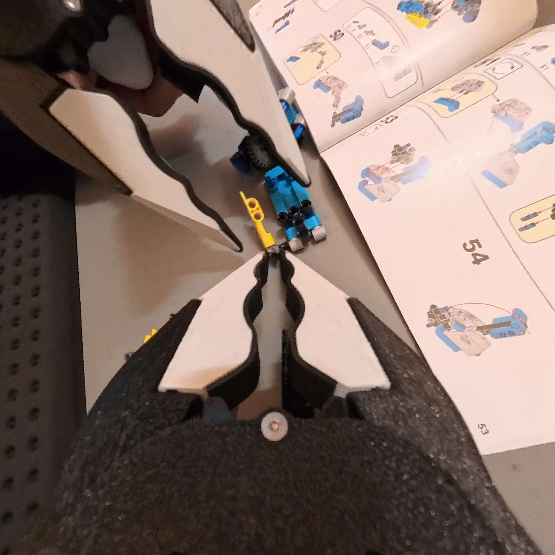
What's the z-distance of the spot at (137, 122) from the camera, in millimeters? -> The depth is 105 millimeters.
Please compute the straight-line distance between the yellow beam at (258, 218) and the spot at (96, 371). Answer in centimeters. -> Roughly 19 centimeters in a straight line.
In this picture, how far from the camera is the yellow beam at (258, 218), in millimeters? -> 147 millimeters.
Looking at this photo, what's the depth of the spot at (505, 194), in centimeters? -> Roughly 11 centimeters.
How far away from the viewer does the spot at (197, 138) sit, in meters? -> About 0.21 meters from the camera.
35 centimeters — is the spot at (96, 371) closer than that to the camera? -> yes
